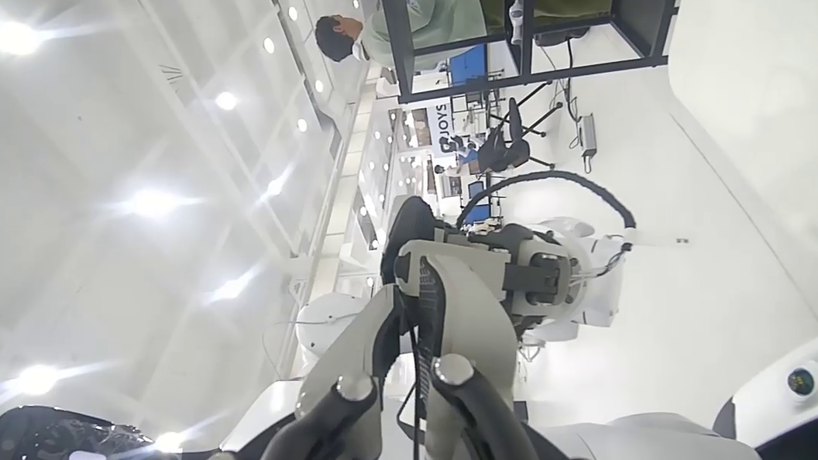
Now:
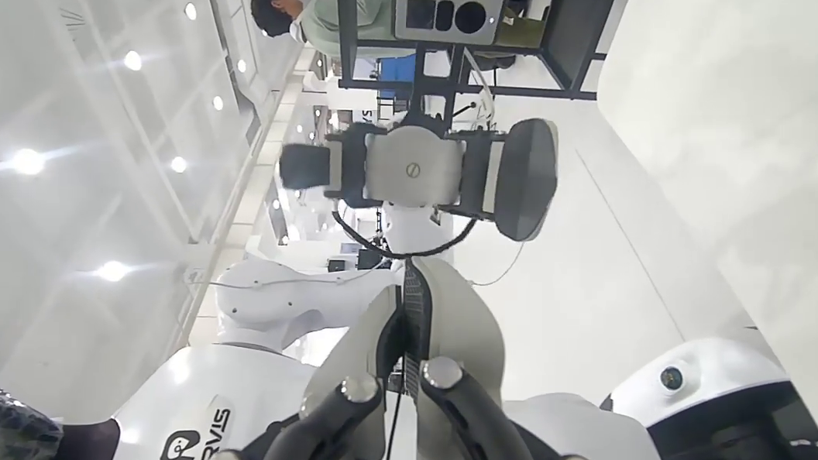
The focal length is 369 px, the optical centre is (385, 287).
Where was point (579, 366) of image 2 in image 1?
[705, 360]
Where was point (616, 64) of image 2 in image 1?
[683, 43]
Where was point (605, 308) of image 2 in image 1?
[731, 293]
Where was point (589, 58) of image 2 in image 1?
[667, 15]
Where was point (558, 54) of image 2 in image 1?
[632, 18]
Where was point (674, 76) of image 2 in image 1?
[744, 57]
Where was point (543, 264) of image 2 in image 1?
[653, 245]
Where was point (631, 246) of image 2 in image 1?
[757, 219]
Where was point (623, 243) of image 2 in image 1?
[747, 216]
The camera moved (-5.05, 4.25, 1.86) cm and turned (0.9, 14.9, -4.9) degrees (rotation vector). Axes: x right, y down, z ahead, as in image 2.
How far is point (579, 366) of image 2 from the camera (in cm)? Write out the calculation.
In image 1: (705, 360)
Lens distortion: too large to triangulate
Depth: about 168.3 cm
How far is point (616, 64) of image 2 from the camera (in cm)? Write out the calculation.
In image 1: (683, 43)
Lens distortion: too large to triangulate
Depth: about 48.0 cm
